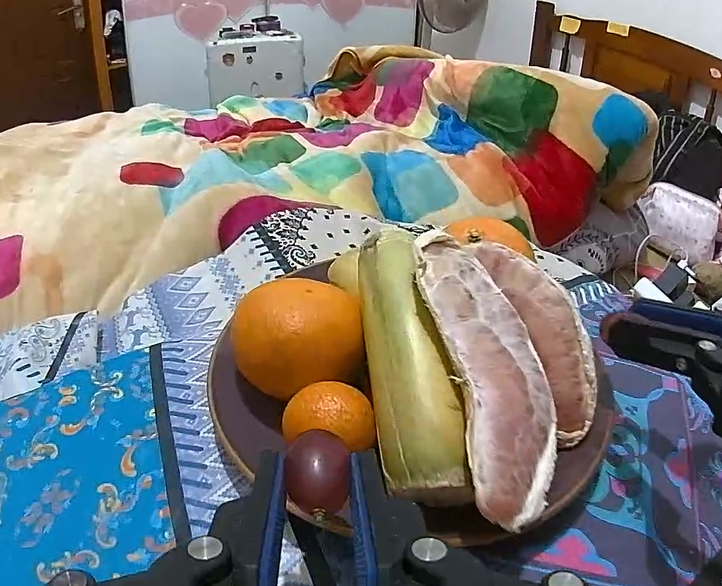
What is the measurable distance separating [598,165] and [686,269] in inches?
9.78

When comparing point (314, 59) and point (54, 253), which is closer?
point (54, 253)

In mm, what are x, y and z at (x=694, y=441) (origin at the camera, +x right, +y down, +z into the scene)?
(190, 74, 188)

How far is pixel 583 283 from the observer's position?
30.0cm

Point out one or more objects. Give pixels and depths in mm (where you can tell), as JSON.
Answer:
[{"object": "dark purple round fruit", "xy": [318, 473], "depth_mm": 121}, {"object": "colourful blanket", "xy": [248, 173]}, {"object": "wooden headboard", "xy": [720, 94]}, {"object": "brown plate", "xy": [248, 413], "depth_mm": 185}]

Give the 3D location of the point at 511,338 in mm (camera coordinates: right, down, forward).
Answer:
(56, 15, 158)

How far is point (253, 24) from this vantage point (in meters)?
1.49

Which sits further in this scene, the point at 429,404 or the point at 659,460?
the point at 659,460

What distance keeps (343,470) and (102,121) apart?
2.868ft

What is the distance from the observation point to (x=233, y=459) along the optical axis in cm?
15.5

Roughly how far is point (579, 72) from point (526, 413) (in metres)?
1.61

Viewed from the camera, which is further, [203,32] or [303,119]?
[203,32]

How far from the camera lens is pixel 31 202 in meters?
0.43

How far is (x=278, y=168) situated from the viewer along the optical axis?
54.9cm

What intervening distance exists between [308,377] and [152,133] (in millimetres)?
659

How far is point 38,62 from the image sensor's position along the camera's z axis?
166.9cm

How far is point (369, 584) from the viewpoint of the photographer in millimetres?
73

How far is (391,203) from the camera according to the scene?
1.738ft
